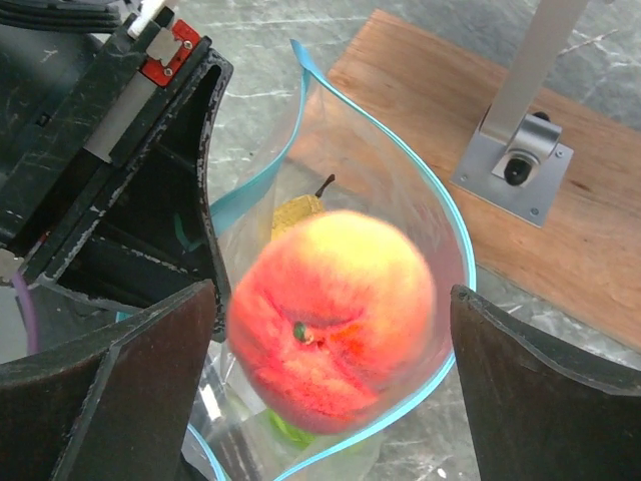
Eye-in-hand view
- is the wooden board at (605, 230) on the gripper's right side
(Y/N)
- Y
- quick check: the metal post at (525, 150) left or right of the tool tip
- right
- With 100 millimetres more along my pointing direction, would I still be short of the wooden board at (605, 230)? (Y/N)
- Y
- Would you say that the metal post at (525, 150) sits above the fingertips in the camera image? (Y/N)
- Y
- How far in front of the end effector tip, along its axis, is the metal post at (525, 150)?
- around 0.228 metres
